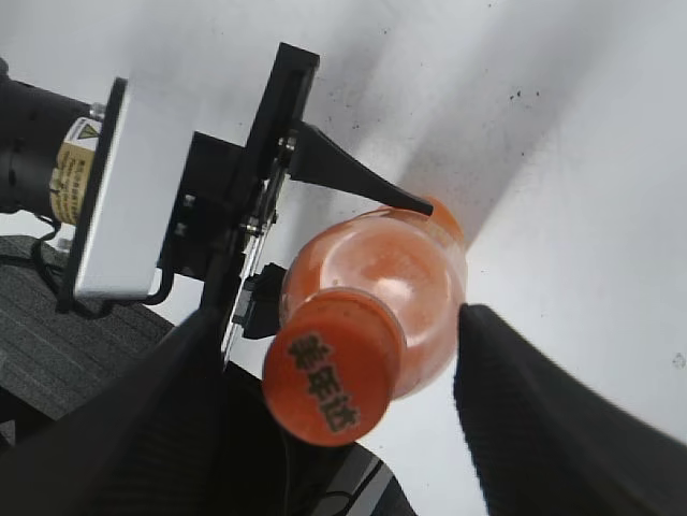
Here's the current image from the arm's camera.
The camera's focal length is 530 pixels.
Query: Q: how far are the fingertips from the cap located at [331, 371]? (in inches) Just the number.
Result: 0.3
